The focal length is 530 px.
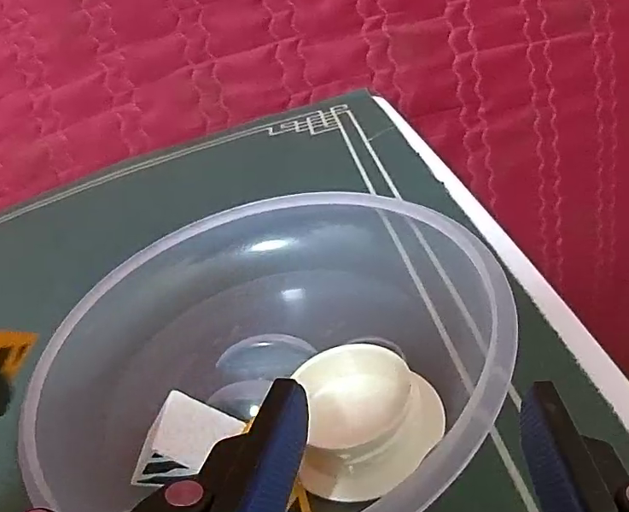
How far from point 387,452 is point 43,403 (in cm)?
15.9

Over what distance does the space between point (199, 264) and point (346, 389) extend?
14.2 centimetres

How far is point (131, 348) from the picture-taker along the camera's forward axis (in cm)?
27.5

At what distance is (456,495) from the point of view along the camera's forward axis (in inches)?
6.64

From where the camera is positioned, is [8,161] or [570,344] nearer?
[570,344]

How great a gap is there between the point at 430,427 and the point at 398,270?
10.9cm

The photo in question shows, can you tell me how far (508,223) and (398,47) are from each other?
285 millimetres

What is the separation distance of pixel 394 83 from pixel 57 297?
0.427 meters

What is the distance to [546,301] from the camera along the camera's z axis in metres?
0.234

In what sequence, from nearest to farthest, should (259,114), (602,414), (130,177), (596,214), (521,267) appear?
(602,414) → (521,267) → (130,177) → (259,114) → (596,214)

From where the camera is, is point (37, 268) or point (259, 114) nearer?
point (37, 268)

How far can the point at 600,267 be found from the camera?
746 millimetres

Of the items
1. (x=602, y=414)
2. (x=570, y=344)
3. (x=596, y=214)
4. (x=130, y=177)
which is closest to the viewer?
(x=602, y=414)

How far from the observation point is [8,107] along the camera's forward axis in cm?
54.1

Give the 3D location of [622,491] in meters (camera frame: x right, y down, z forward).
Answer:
(0.048, 0.039, 0.068)

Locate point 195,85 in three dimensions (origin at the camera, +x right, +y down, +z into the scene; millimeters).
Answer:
(-140, -190, 564)

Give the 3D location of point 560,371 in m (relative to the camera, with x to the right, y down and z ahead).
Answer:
(0.100, 0.049, 0.197)

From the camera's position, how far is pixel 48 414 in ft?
0.704

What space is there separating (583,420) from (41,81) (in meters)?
0.619

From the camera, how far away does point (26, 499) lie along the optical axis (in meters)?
0.211

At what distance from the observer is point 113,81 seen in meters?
0.550

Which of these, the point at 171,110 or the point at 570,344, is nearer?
the point at 570,344

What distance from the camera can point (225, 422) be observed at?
0.634ft
